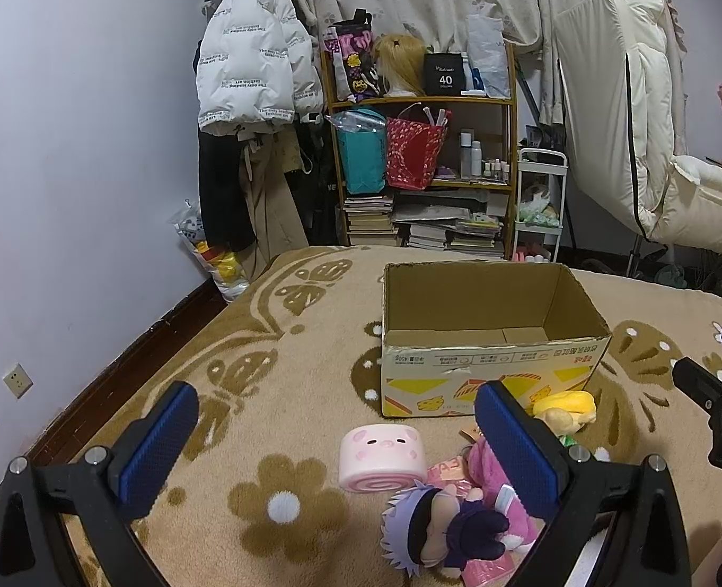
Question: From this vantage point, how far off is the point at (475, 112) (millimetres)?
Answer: About 1163 mm

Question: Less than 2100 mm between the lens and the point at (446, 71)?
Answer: Yes

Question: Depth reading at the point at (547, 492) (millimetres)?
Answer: About 59 mm

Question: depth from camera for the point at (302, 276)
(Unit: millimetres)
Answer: About 659 mm

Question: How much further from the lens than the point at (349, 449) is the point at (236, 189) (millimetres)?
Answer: About 832 mm

